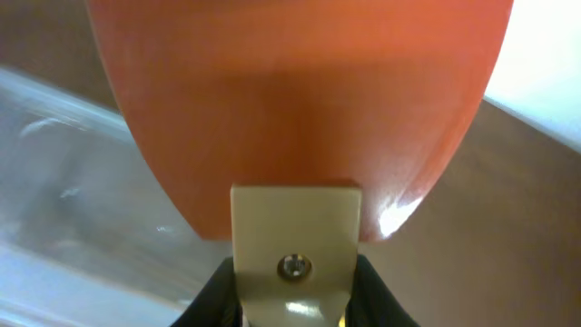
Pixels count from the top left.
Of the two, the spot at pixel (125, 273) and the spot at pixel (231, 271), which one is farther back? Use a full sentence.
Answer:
When the spot at pixel (125, 273) and the spot at pixel (231, 271) are compared by camera distance, the farther is the spot at pixel (125, 273).
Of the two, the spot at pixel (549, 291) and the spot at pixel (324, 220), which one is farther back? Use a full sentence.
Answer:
Measured from the camera, the farther of the spot at pixel (549, 291) and the spot at pixel (324, 220) is the spot at pixel (549, 291).
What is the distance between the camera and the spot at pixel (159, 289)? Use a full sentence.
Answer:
The spot at pixel (159, 289) has a depth from the camera of 13.5 inches.
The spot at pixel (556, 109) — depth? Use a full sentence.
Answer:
The depth of the spot at pixel (556, 109) is 16.1 inches.
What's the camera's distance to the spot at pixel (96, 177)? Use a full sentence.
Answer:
Measured from the camera, the spot at pixel (96, 177) is 13.8 inches away.
